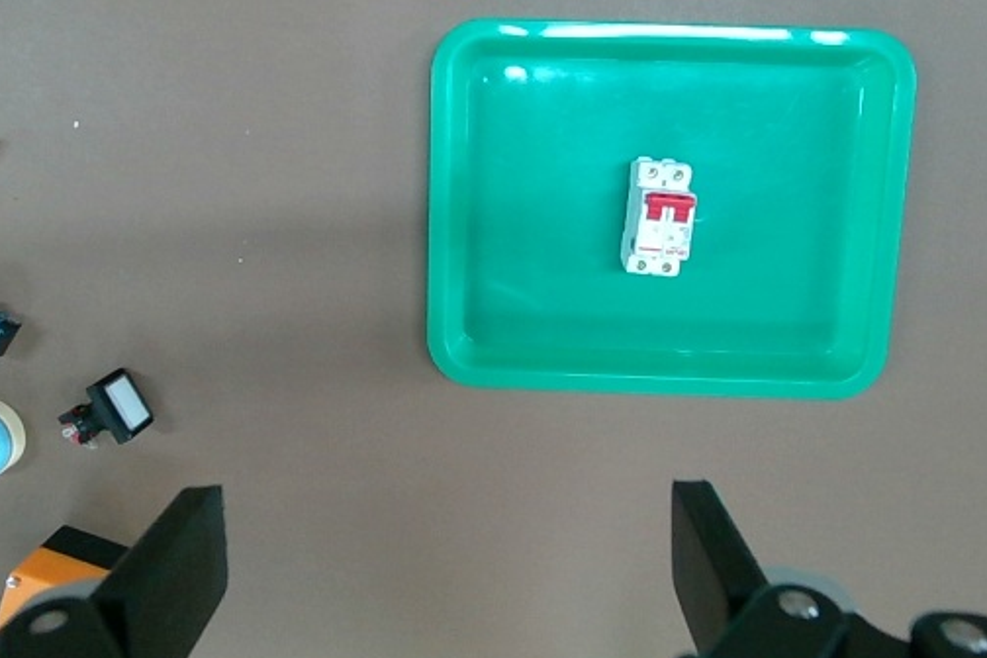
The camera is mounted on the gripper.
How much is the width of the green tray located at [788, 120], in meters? 0.335
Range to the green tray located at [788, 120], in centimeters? 54.8
